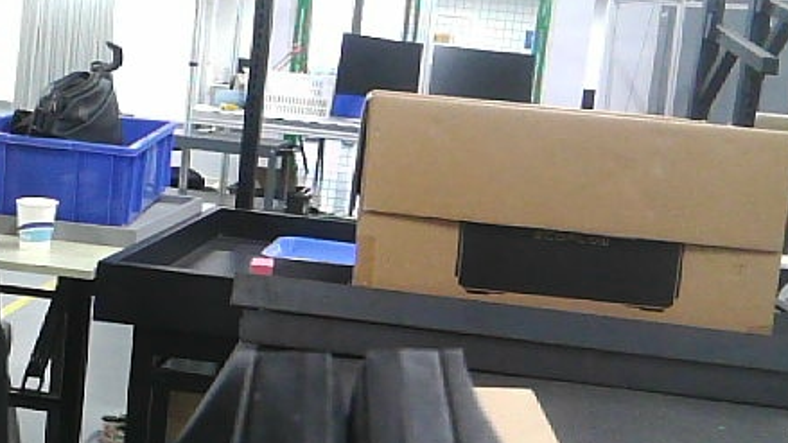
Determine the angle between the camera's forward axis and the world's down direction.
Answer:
roughly 79°
